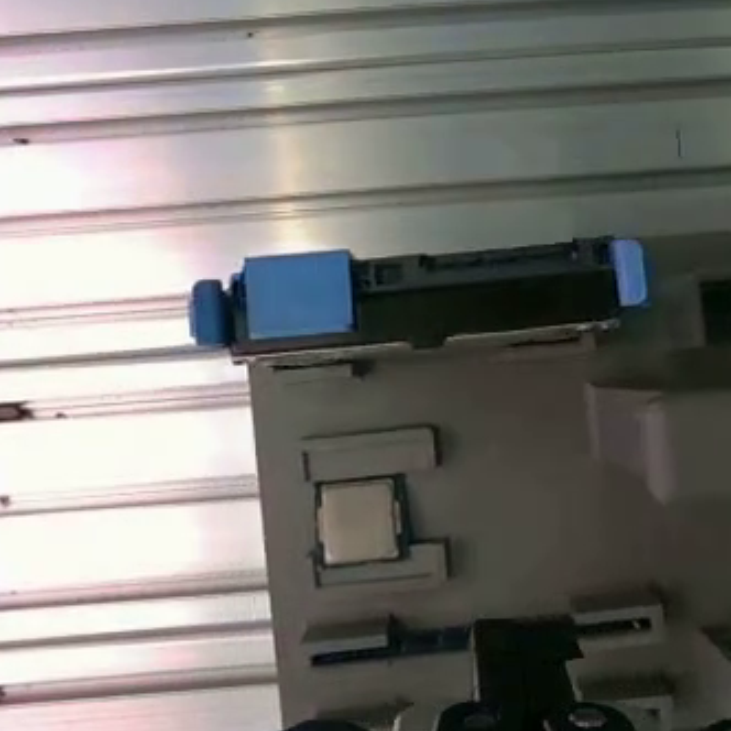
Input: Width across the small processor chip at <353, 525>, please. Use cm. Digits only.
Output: 3.5
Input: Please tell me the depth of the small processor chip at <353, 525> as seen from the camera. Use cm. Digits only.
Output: 35.8
